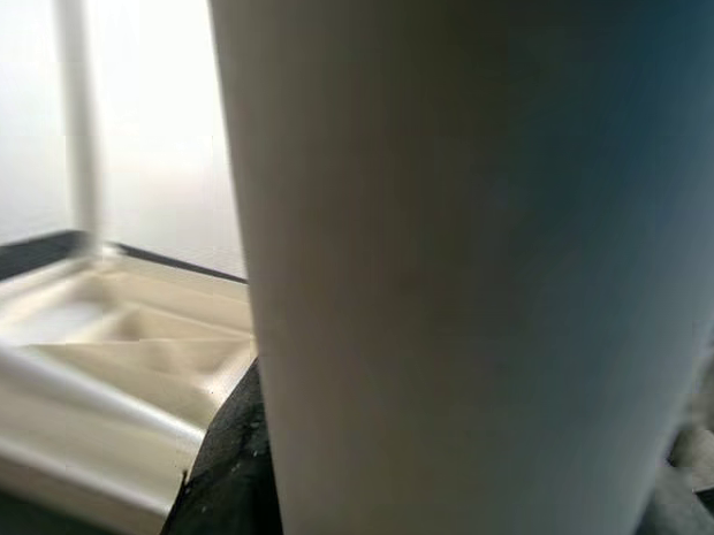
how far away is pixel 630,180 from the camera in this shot 0.045 meters
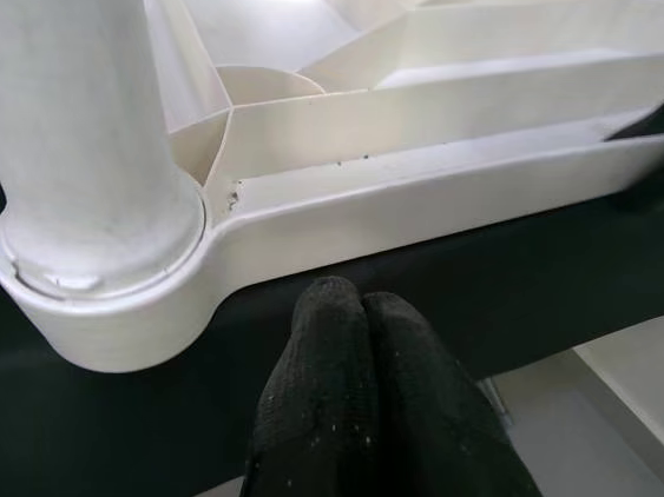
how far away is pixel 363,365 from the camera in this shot 0.070 meters
